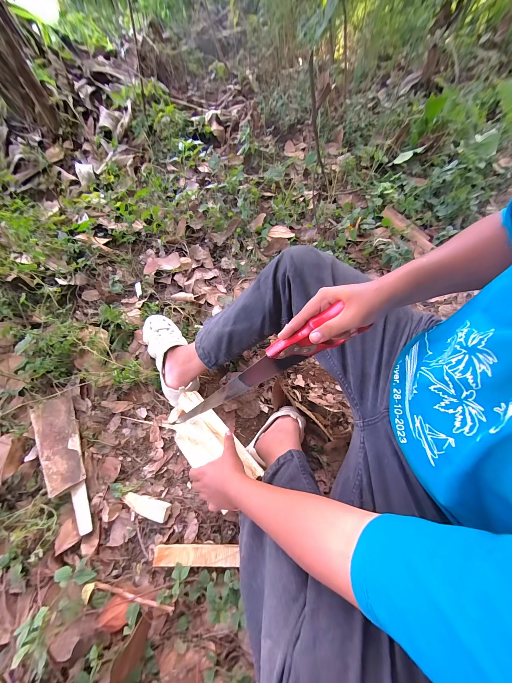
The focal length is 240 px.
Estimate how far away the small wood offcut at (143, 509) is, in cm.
57.7
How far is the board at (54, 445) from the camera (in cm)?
60.9
